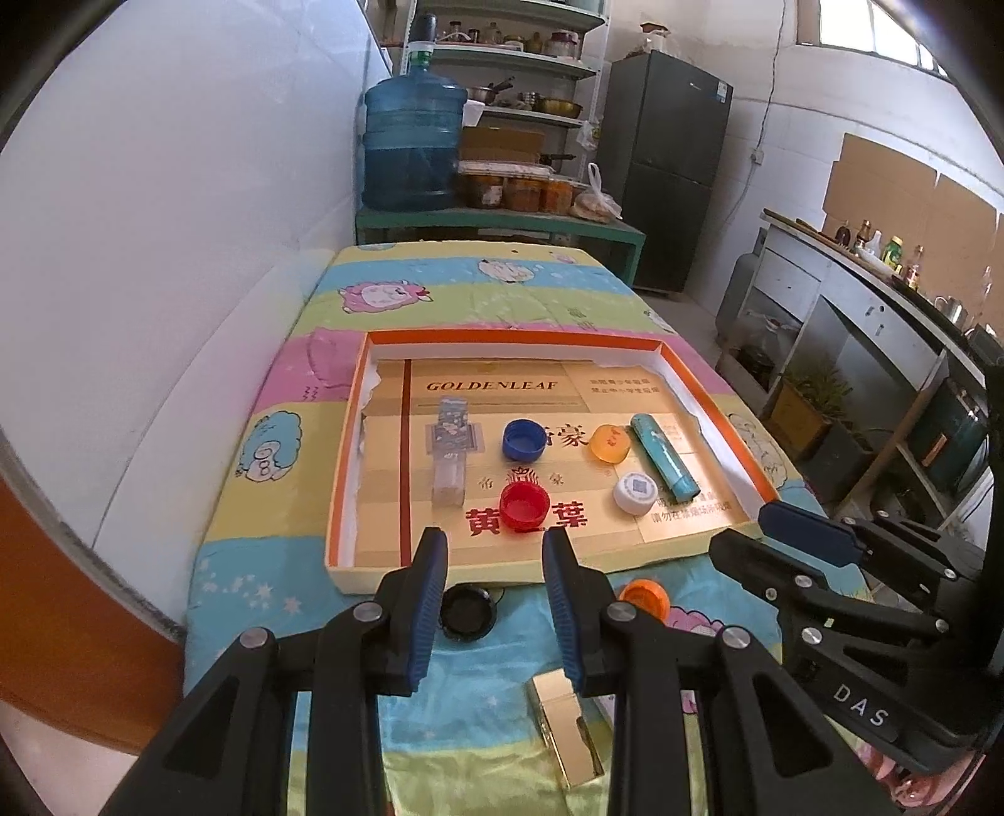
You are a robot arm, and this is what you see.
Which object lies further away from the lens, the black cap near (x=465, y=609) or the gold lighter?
The black cap
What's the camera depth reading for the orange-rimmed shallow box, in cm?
23.8cm
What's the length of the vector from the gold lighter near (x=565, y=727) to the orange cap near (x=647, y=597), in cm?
9.0cm
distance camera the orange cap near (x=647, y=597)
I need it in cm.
19.5cm
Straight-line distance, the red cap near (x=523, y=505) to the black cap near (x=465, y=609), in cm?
8.1cm
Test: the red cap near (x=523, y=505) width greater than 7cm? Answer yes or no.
No
